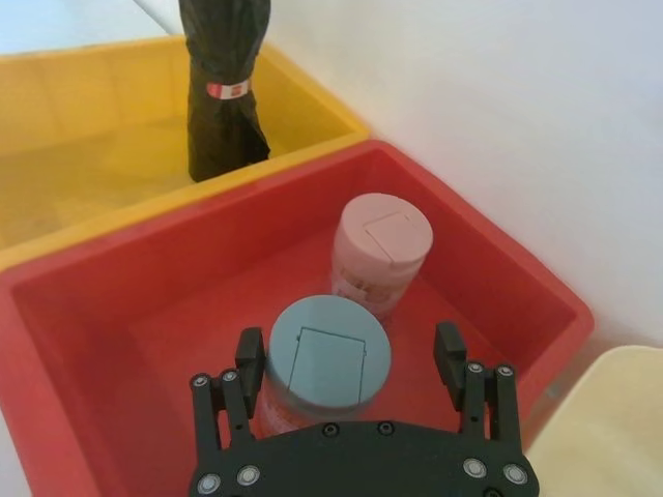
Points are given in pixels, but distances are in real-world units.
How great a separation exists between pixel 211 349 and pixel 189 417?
38 millimetres

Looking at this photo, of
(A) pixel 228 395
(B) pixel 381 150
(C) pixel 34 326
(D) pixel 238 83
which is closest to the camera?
(A) pixel 228 395

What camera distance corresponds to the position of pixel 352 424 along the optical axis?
113 mm

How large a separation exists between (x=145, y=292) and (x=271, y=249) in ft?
0.276

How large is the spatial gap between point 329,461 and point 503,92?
8.09 inches

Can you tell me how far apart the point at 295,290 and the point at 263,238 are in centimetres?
4.0

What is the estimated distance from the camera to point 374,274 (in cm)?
20.3

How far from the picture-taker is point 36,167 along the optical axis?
29.6 cm

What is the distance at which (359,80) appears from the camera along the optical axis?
29.3cm

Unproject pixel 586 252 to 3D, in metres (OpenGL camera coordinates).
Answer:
(0.139, -0.002, -0.222)

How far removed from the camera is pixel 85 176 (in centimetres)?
29.9

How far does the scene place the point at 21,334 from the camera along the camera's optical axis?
0.153 m

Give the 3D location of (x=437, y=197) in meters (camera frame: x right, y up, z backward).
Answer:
(0.066, 0.032, -0.256)

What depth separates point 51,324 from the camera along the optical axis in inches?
7.30

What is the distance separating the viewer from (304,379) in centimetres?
14.2

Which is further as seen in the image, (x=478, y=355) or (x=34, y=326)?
(x=478, y=355)

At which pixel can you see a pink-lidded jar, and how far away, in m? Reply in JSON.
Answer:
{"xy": [382, 250], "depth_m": 0.199}

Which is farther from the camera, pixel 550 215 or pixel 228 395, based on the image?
pixel 550 215

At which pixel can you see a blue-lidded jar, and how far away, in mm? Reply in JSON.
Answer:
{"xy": [329, 357], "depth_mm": 146}
